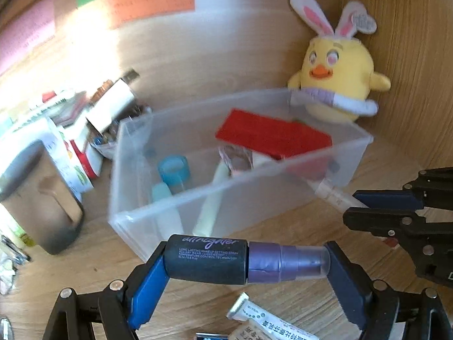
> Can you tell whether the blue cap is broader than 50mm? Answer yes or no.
No
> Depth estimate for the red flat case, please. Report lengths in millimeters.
219
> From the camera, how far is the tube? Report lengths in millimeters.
156
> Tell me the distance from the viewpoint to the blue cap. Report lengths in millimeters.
228
